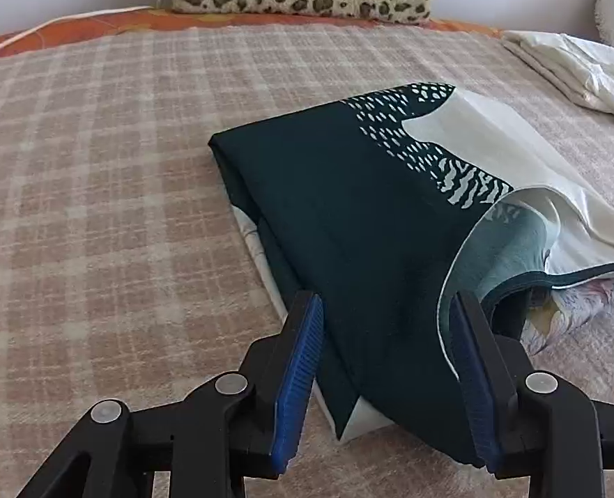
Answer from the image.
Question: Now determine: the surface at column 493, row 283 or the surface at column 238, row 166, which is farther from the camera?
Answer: The surface at column 238, row 166

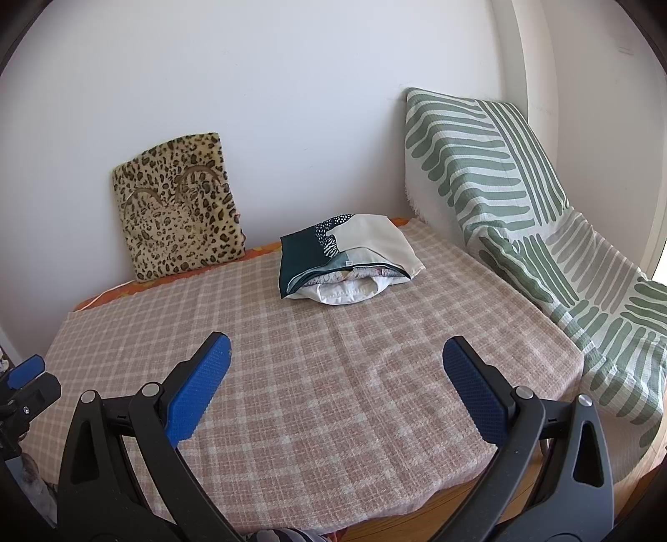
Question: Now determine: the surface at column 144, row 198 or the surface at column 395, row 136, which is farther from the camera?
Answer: The surface at column 395, row 136

